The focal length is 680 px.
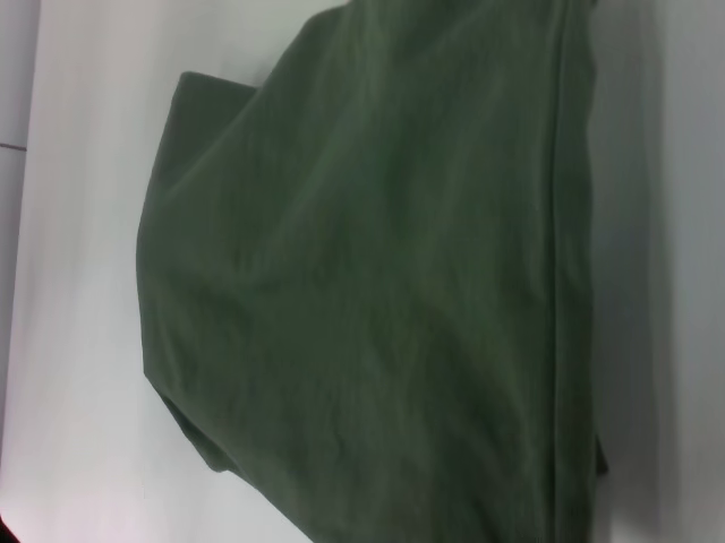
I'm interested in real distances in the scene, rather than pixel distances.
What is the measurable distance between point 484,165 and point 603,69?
0.05 m

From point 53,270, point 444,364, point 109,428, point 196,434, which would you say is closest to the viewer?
point 444,364

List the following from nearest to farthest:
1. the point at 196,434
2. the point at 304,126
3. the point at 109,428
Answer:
the point at 304,126 < the point at 196,434 < the point at 109,428

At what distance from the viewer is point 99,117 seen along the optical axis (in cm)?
60.0

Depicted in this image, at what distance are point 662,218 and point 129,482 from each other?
420 mm

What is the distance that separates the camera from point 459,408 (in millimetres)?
237

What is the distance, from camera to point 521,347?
23.0 centimetres

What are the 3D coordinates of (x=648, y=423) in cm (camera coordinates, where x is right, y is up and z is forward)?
(8.8, -4.7, 21.7)

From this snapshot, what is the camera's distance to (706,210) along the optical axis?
0.677ft

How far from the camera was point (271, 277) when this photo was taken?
301 mm

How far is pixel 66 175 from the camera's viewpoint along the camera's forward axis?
653mm

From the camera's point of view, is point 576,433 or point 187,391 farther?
point 187,391

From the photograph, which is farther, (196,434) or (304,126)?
(196,434)

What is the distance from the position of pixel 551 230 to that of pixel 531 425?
0.07m

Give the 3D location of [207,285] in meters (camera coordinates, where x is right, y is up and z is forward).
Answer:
(-0.076, -0.006, 0.324)

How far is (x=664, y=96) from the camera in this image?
0.728 ft

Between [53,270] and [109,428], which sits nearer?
[109,428]

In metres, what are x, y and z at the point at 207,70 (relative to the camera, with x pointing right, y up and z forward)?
(-0.107, 0.135, 0.459)

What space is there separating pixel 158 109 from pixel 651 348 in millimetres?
410

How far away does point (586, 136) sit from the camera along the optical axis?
23.2 centimetres

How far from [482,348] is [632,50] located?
113 millimetres

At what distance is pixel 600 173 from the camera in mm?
232

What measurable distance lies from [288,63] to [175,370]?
155mm
